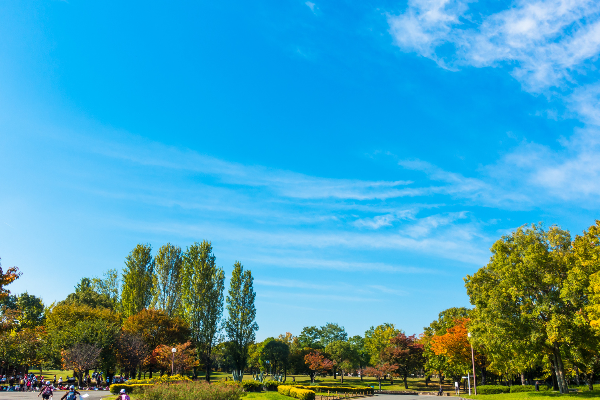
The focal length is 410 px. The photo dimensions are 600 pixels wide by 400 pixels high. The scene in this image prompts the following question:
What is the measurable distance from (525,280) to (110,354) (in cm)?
3898

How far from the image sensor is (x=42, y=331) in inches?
1857

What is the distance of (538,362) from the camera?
39.7 metres

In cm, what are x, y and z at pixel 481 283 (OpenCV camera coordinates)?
(1633, 770, 3803)

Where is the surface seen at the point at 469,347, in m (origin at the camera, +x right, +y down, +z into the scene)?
(18.92, 16.70, 46.66)

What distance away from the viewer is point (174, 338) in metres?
47.9

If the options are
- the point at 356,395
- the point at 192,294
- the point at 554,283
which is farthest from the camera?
the point at 192,294

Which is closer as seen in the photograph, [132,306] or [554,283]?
[554,283]

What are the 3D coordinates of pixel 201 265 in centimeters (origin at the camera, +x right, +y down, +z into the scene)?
(-1348, 893, 5430)

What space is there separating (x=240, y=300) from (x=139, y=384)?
25.9m

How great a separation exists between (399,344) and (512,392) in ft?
83.2

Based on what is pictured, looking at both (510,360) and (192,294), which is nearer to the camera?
(510,360)

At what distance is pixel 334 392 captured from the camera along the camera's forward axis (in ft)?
140

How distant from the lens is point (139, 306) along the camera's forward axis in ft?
177

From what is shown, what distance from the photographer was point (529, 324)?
106 feet

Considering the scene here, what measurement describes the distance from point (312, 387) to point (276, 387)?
18.3ft

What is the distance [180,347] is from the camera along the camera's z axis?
43.8 m

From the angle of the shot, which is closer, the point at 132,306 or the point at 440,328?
the point at 132,306

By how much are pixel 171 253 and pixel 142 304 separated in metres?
7.99

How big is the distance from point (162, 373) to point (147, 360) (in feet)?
18.6

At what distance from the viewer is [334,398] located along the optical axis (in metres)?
37.3

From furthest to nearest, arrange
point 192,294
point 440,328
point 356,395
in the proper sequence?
point 440,328 > point 192,294 > point 356,395

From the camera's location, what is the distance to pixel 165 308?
174 ft
